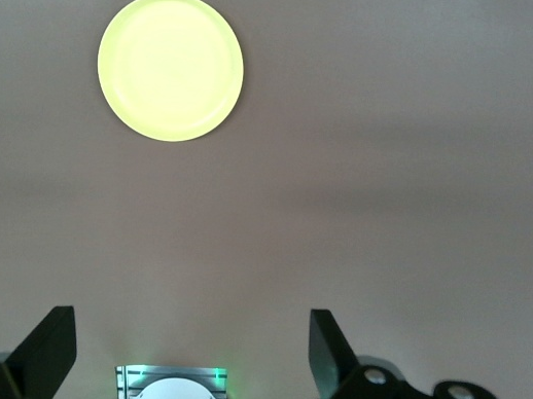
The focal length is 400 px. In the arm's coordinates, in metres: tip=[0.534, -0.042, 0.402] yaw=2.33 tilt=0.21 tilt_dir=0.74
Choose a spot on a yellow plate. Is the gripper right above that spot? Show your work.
Yellow plate: at (171, 60)
Where the gripper would land: (212, 127)
Error right in the image ≈ -0.050 m
Error up in the image ≈ 0.086 m
Image right, in the arm's axes = (cos(yaw), sin(yaw)) = (cos(2.33), sin(2.33)) = (-0.688, 0.725)
Image up, in the arm's axes = (-sin(yaw), cos(yaw)) = (-0.725, -0.688)
Move = error right × image right + error up × image up = -0.050 × (-0.688, 0.725) + 0.086 × (-0.725, -0.688) = (-0.028, -0.095) m
New position = tip + move = (0.534, -0.042) + (-0.028, -0.095) = (0.506, -0.137) m
Length of the move = √((-0.028)² + (-0.095)²) = 0.099 m
Lined up (within 0.02 m)? 0.099 ≥ 0.02, so no
